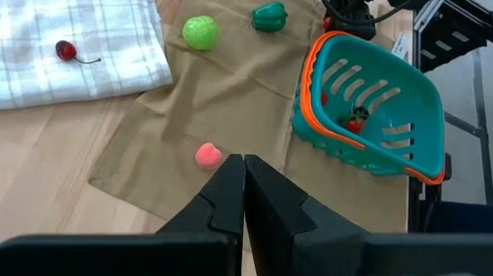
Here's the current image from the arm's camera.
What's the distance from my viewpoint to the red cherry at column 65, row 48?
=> 14.5 inches.
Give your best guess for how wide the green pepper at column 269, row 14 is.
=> 2.1 inches.
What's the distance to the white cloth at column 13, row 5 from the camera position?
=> 14.7 inches.
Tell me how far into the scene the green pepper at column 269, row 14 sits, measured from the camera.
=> 19.5 inches.
